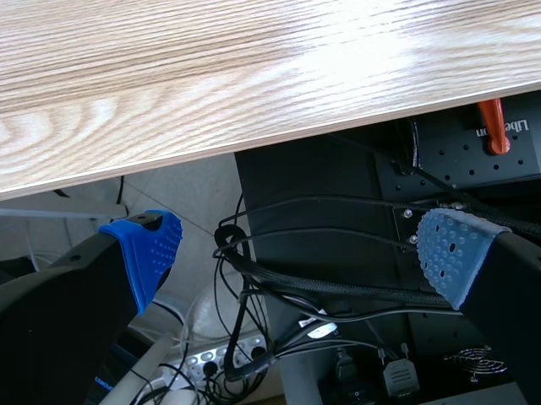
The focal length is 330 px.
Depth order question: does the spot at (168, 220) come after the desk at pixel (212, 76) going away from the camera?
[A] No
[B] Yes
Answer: A
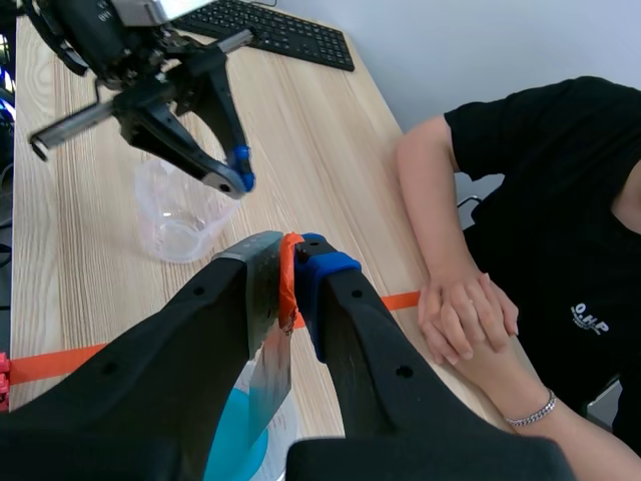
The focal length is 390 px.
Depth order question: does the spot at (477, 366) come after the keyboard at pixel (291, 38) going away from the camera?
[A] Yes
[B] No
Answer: B
